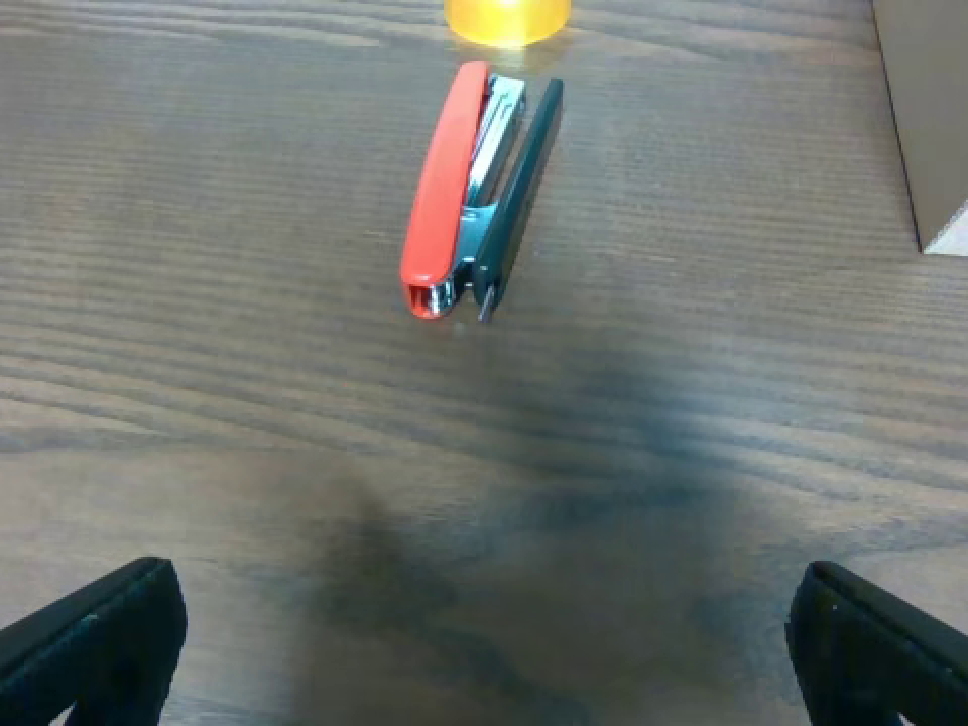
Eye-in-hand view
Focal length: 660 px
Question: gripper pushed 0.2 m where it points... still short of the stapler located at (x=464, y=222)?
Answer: No.

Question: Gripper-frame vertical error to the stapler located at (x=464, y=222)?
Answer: Up by 0.022 m.

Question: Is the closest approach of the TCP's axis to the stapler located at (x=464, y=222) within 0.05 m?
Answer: Yes.

